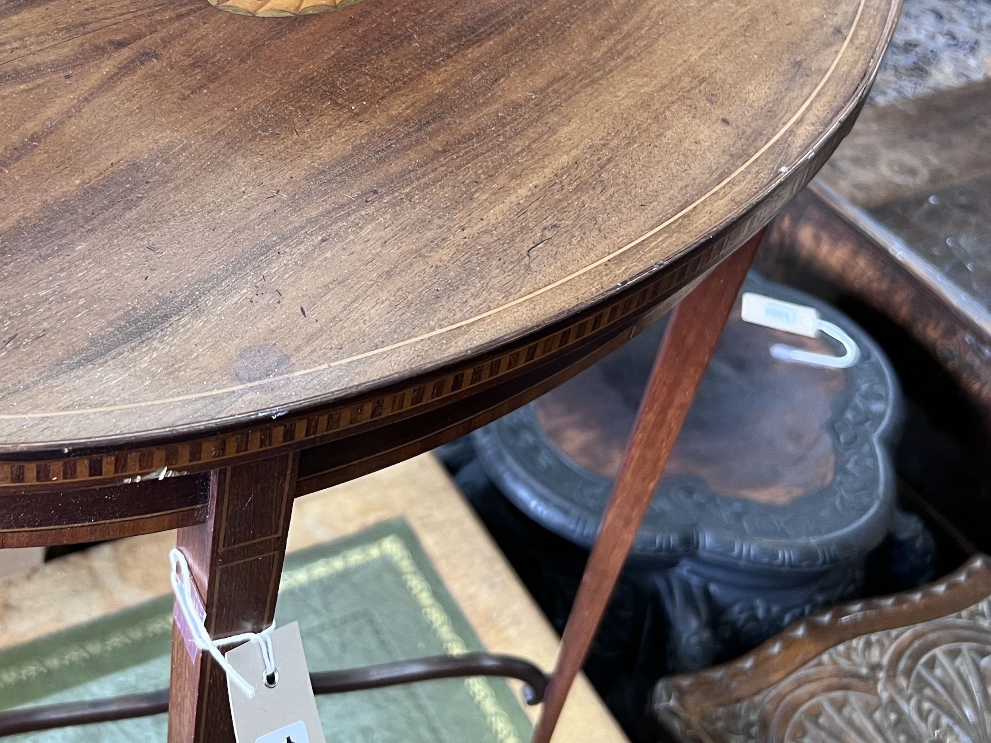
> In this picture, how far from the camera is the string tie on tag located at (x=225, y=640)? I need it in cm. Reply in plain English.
The depth of the string tie on tag located at (x=225, y=640) is 71.6 cm.
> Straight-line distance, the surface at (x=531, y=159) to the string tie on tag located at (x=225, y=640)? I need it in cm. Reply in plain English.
distance from the surface at (x=531, y=159) to the string tie on tag located at (x=225, y=640) is roughly 21.2 cm
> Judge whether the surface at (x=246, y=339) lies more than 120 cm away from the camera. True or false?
false
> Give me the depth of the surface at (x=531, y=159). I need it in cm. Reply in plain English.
Along the camera's viewing axis, the surface at (x=531, y=159) is 72.4 cm out.
